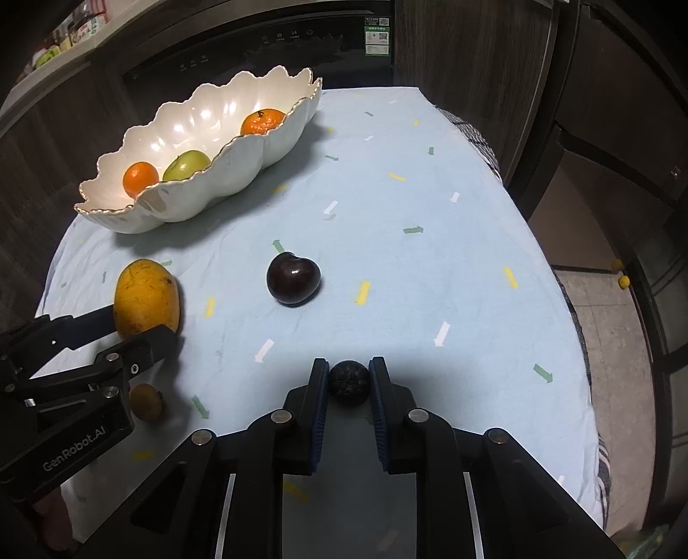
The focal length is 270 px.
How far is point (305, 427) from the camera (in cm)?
7.7
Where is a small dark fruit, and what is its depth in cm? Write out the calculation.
Position in the image: (292, 276)
Opposite edges: (267, 270), (317, 289)
Apparent size = sqrt((317 - 267)**2 + (289 - 270)**2) = 53 px
Actual size ~ 2.9 cm
Depth = focal length * actual size / apparent size = 270 * 2.9 / 53 = 14.8 cm
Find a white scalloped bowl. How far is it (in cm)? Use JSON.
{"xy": [206, 123], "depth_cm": 26.8}
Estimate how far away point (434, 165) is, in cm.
20.5
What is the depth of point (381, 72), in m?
0.37
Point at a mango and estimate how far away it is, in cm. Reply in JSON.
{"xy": [146, 293], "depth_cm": 12.9}
